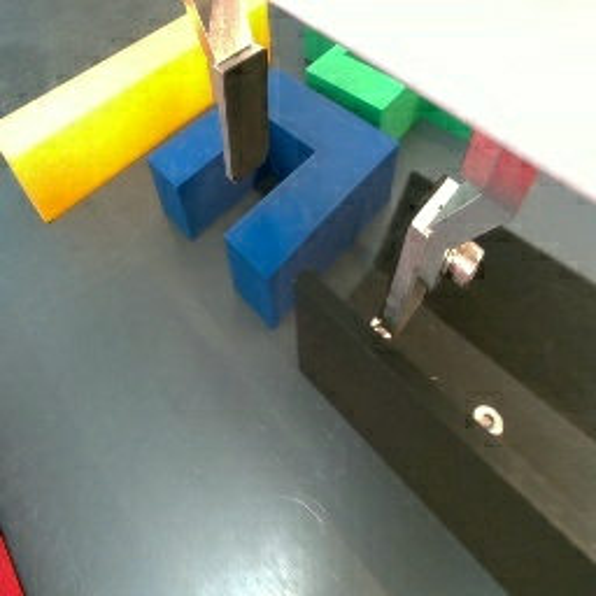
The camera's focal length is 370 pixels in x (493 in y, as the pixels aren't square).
Now determine: the spot at pixel (138, 501) or the spot at pixel (469, 485), which is farther from the camera? -> the spot at pixel (138, 501)
So how far away from us is the spot at pixel (164, 178) in this picture? Give it in centimetres. -> around 19.7 centimeters
So how far away from us is the spot at pixel (573, 259) in this picture? Give it in centimetres. -> around 19.3 centimeters
